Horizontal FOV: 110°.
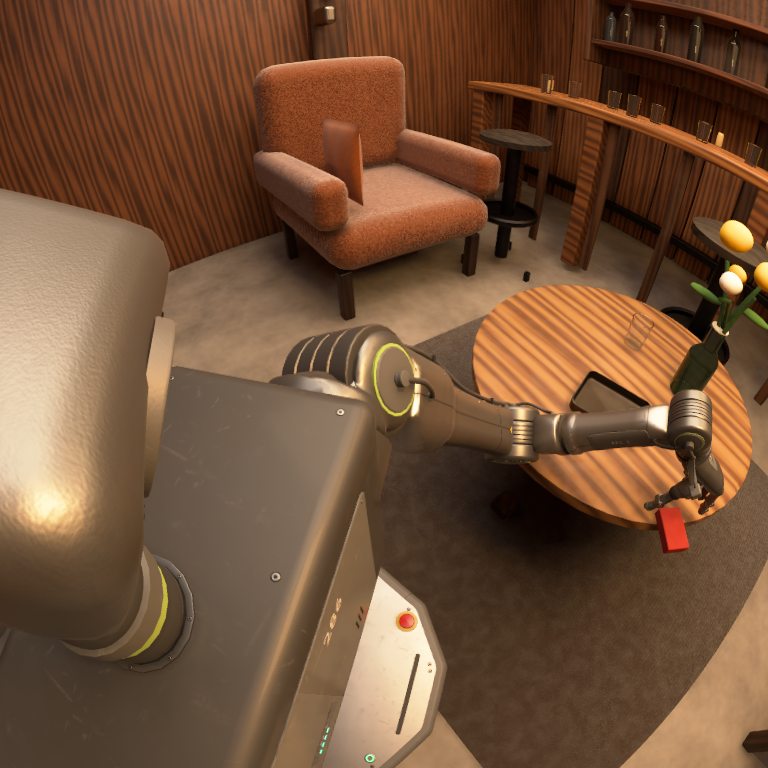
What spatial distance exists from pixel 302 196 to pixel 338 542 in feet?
4.99

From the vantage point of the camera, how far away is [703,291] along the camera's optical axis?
68.3 centimetres

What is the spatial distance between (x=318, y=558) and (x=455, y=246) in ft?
8.07

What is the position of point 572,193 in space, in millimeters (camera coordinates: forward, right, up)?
(2954, 1653, 1670)

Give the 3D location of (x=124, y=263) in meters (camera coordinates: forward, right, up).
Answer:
(0.070, -0.056, 0.026)

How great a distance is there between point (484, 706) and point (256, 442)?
1.03 meters

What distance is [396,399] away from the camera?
1.176 feet

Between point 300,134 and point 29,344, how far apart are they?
221.0cm

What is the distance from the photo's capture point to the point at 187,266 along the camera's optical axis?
94.01 inches

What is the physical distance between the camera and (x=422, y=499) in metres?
1.23

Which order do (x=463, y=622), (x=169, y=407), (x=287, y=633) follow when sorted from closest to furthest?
(x=287, y=633) < (x=169, y=407) < (x=463, y=622)

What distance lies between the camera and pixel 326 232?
1600 mm

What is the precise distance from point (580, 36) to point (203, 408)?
366.1 centimetres

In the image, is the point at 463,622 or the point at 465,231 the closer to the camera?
the point at 463,622

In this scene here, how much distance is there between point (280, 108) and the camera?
1634 millimetres

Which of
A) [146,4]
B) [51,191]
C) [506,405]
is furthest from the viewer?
[51,191]

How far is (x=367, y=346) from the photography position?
34.3 centimetres

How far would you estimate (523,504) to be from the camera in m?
1.20

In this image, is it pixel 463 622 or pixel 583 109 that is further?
pixel 583 109

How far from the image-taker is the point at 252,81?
183.3 cm

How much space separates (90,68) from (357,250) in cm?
191.9

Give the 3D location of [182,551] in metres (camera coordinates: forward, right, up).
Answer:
(0.186, -0.111, -0.092)

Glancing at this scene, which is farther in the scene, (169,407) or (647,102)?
(647,102)
